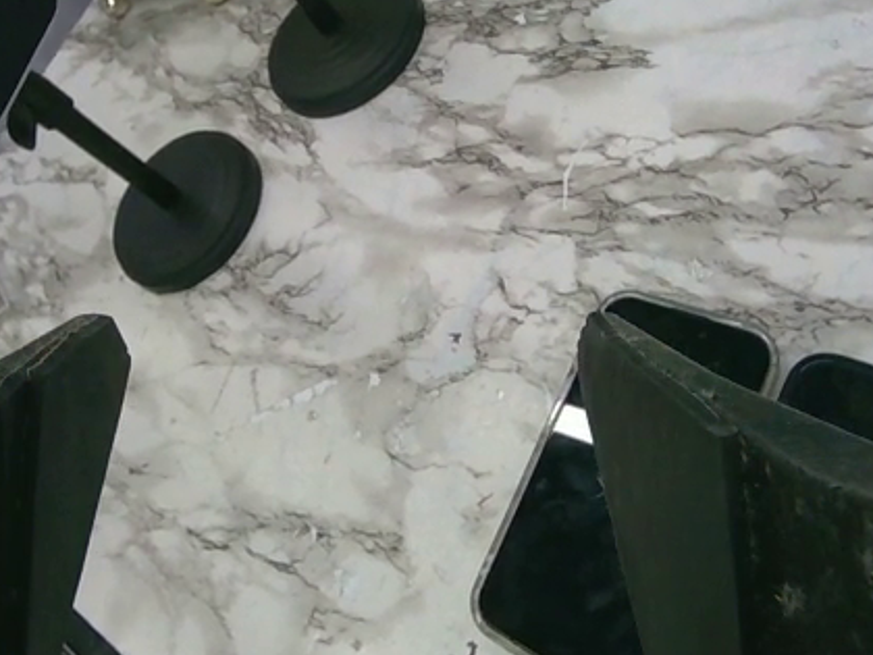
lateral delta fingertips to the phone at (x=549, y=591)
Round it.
7 cm right
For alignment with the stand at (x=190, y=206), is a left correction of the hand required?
yes
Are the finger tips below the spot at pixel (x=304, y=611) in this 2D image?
no
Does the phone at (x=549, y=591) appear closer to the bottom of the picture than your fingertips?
yes
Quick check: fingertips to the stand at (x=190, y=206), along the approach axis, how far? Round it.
26 cm
